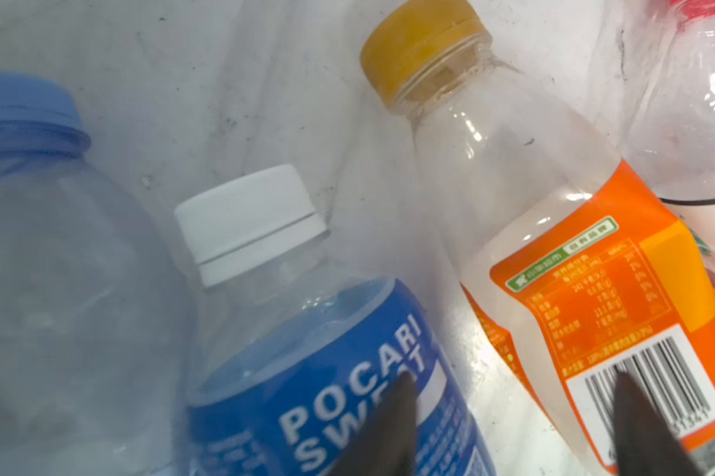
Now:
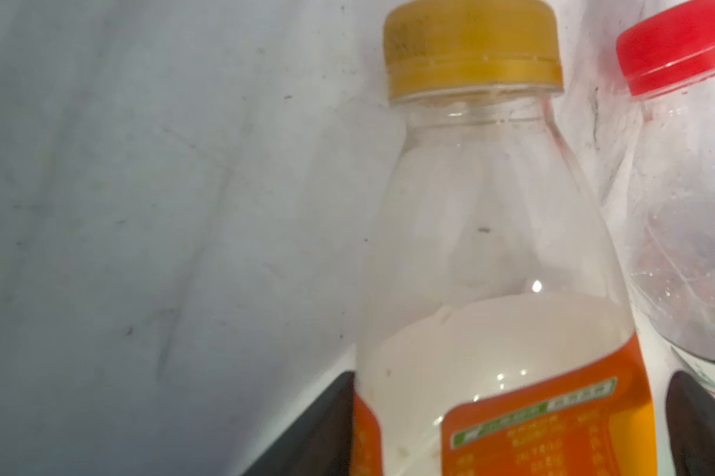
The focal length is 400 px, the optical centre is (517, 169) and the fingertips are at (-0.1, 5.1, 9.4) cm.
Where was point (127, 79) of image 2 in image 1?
[304, 34]
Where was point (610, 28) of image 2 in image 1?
out of view
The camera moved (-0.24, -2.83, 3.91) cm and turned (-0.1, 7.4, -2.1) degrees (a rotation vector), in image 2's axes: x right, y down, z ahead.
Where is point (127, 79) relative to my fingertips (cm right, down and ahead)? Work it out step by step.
Same point in image 1: (304, 34)
Lens distortion: small
Corrected for the turn = (304, 34) rotated by (0.1, -7.4, 2.1) degrees = (238, 13)
Disparity in x = 238 − 127 = 111 px
Pixels from centre = 238 − 517 = -279 px
Depth = (focal length × move right − pixels from centre × move ahead) ÷ disparity = (400 × (-0.24) − (-279) × 3.91) ÷ 111 = (-96 − (-1090.89)) ÷ 111 = 994.89 ÷ 111 = 9.0 cm
Right of the camera = (x − centre x) × depth ÷ focal length = (127 − 517) × 9.0 ÷ 400 = -8.8 cm
Down from the camera = (y − centre y) × depth ÷ focal length = (79 − 169) × 9.0 ÷ 400 = -2.0 cm
From the fingertips = (right, down, depth) − fingertips = (-8.8, -2.0, 9.0) − (-0.1, 5.1, 9.4) = (-8.7, -7.1, -0.4) cm
Between the fingers? no
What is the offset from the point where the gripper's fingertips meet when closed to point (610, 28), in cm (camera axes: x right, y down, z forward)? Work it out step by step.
Same point in image 1: out of view, so can't triangulate
Estimated depth ≈ 13.4 cm
Right of the camera ≈ 3.1 cm
Down from the camera ≈ -4.4 cm
From the fingertips = (right, down, depth) − fingertips = (3.1, -4.4, 13.4) − (-0.1, 5.1, 9.4) = (3.2, -9.5, 4.0) cm
Between the fingers? no
